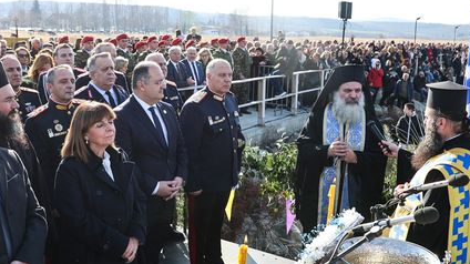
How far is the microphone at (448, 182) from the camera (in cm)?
246.7
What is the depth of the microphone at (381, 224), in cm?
218.2
